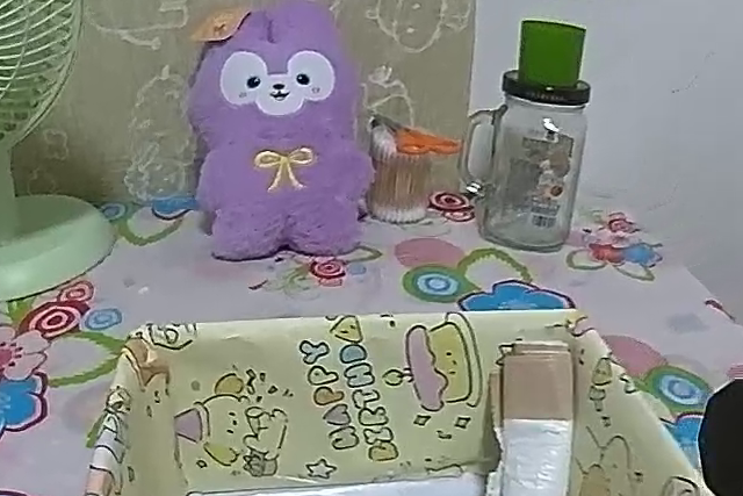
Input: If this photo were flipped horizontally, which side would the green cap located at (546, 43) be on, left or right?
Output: left
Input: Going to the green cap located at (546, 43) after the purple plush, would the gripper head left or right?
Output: right
